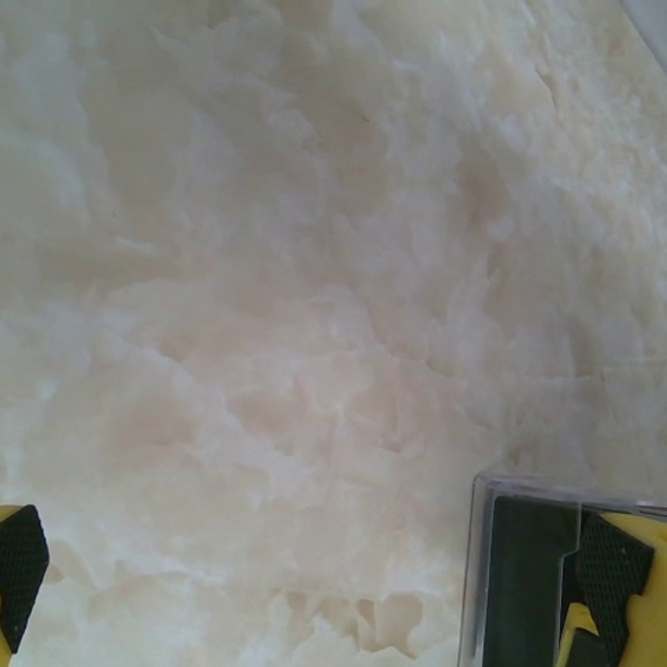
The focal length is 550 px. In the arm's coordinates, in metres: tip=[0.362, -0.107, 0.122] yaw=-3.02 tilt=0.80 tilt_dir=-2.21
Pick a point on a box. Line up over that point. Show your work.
Box: pixel (519, 556)
Where the gripper would land: (124, 462)
Offset right in the picture ≈ 0.191 m
Offset up in the picture ≈ -0.058 m
Picture right, in the arm's axes = (cos(yaw), sin(yaw)) = (cos(-3.02), sin(-3.02)) = (-0.993, -0.121)
Picture up, in the arm's axes = (-sin(yaw), cos(yaw)) = (0.121, -0.993)
Move = offset right · picture right + offset up · picture up = 0.191 · (-0.993, -0.121) + (-0.058) · (0.121, -0.993) = (-0.197, 0.034) m
Goal = tip + move = (0.362, -0.107) + (-0.197, 0.034) = (0.165, -0.073) m
Length of the move = √((-0.197)² + 0.034²) = 0.200 m
Lined up before moving (within 0.02 m)? 0.200 ≥ 0.02, so no
